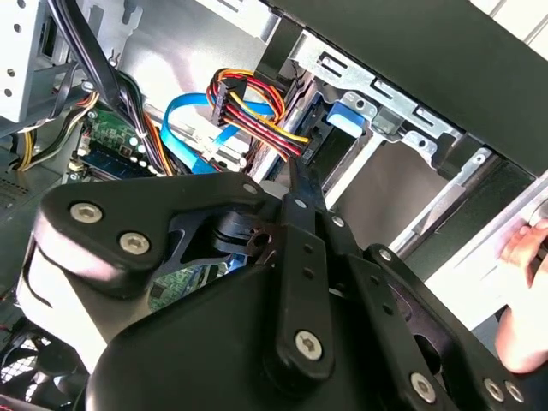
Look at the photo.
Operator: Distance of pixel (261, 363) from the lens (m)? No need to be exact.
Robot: 0.07m
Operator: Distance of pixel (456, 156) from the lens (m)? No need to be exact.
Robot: 0.15m
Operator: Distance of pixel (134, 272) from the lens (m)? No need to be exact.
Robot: 0.07m
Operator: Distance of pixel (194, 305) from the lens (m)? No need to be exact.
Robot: 0.07m
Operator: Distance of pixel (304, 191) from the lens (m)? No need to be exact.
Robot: 0.14m
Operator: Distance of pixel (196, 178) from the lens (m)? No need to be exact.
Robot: 0.11m
